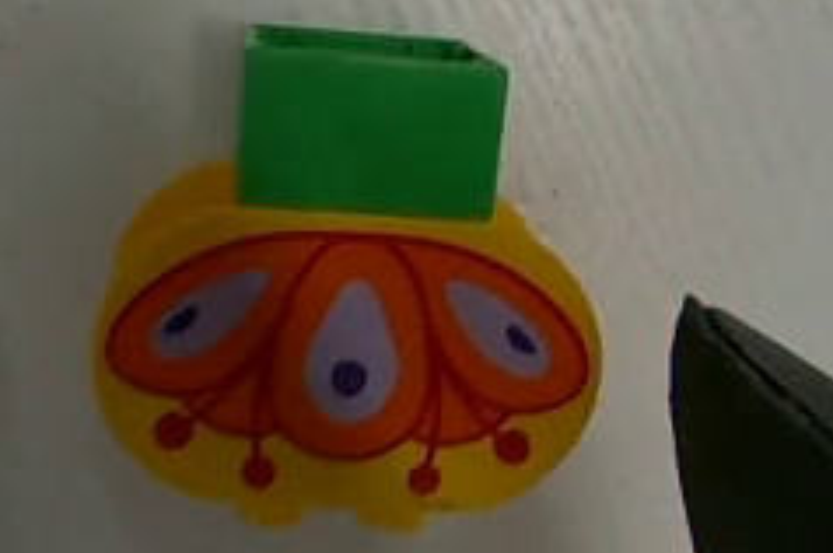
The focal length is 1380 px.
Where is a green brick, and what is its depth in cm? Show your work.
Position in the image: (362, 124)
Edges: (244, 114), (502, 133)
Apparent size = √((502 − 244)² + (133 − 114)²) = 259 px
Real size ≈ 3.1 cm
Distance from the camera = focal length × real size ÷ apparent size = 1380 × 3.1 ÷ 259 = 16.5 cm
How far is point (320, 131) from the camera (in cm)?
16.4
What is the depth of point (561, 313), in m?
0.171
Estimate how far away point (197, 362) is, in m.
0.168
